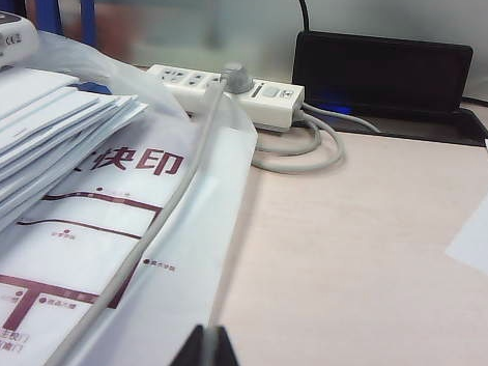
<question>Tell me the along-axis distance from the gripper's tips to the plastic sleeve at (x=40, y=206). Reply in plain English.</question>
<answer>21.1 cm ahead.</answer>
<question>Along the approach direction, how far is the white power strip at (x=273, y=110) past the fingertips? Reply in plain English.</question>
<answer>It's 40.4 cm.</answer>
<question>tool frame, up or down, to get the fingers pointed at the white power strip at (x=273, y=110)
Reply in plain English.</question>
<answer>Move down.</answer>
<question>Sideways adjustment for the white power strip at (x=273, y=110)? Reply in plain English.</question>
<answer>That's 2.5 cm to the right.</answer>
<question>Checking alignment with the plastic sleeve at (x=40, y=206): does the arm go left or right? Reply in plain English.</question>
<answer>That's left.</answer>
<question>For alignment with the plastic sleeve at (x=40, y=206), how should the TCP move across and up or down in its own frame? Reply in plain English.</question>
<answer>Go 14.8 cm to the left and 12.6 cm down.</answer>
